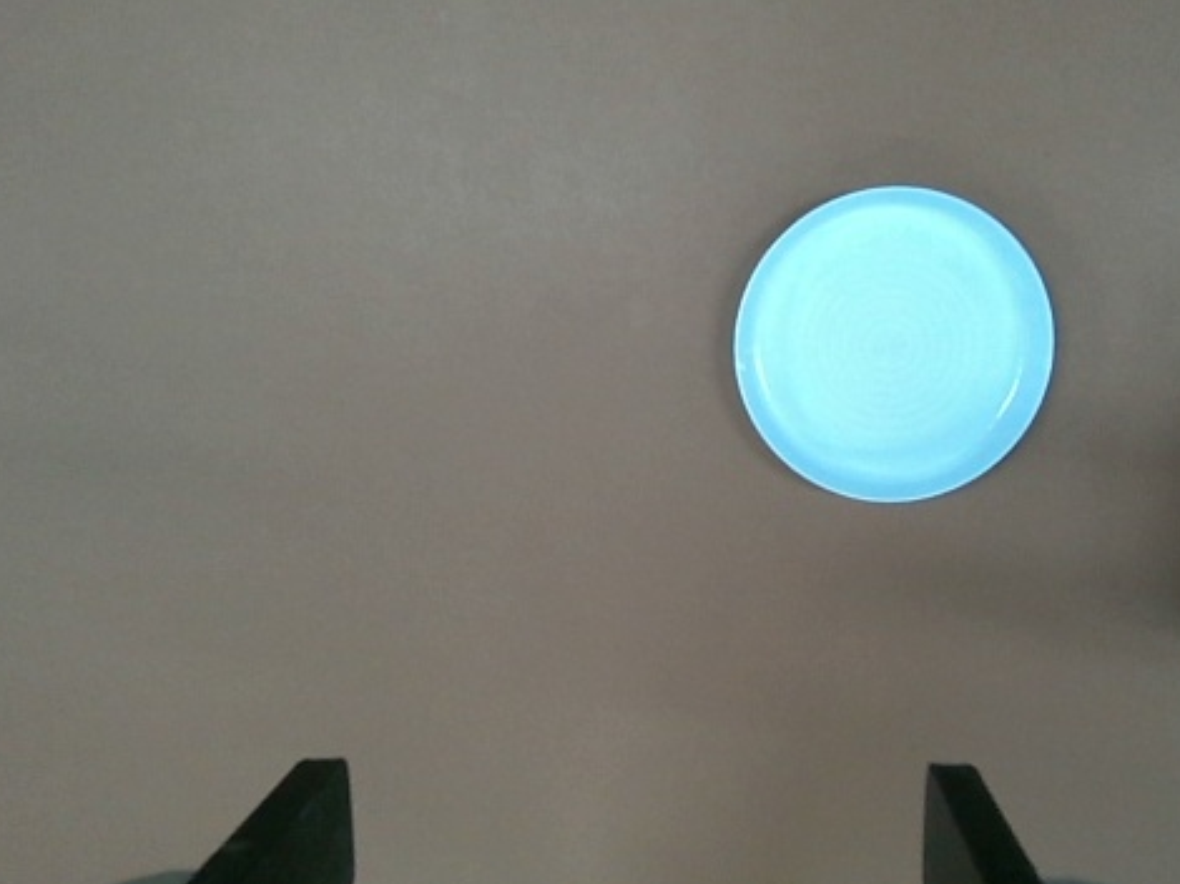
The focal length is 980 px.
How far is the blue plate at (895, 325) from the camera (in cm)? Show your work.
True size ≈ 18.6 cm
Opposite edges: (736, 344), (1053, 344)
Apparent size = 1053 − 736 = 317 px
Depth = focal length × true size / apparent size = 980 × 18.6 / 317 = 57.5 cm
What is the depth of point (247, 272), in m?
0.625
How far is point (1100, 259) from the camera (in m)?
0.572
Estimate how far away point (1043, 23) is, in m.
0.553
